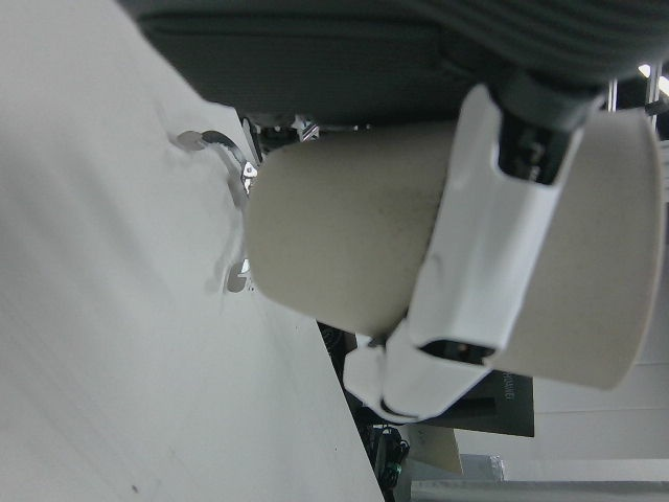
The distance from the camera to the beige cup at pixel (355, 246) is 11 cm.
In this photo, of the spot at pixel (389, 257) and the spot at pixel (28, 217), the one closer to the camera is the spot at pixel (389, 257).
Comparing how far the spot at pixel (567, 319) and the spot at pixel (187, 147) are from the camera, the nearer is the spot at pixel (567, 319).
